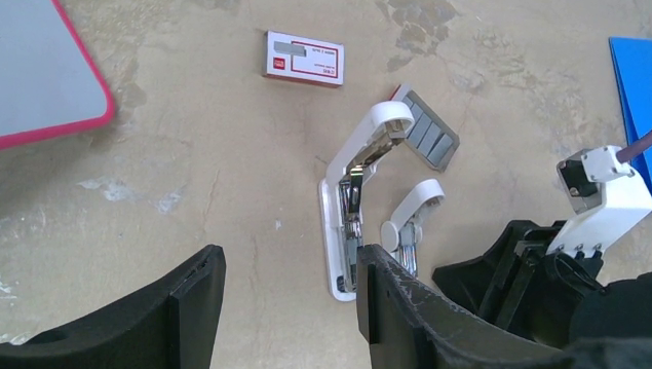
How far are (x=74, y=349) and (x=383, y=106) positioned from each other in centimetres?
24.6

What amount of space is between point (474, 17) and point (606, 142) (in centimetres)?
23.4

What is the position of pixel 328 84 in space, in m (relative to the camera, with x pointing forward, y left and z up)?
(0.382, -0.001, 0.086)

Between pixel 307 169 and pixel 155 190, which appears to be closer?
pixel 155 190

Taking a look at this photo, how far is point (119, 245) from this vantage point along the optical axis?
1.021 feet

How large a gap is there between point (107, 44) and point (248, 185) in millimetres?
148

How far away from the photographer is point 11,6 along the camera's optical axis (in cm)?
25.6

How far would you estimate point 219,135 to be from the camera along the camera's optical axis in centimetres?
34.8

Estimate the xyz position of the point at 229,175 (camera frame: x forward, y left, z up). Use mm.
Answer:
(348, 77, 7)

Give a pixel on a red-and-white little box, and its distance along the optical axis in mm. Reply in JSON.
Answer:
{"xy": [304, 58], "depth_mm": 368}

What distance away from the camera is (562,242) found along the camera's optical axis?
29.5 cm

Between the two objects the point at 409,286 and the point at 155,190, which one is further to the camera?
the point at 155,190

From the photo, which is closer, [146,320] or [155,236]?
[146,320]

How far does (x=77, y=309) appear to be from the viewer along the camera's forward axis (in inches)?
11.67

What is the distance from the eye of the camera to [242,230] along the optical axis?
13.72 inches

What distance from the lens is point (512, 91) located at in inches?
19.13

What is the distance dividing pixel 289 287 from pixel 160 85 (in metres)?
0.187

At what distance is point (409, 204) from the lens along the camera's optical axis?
0.360 m
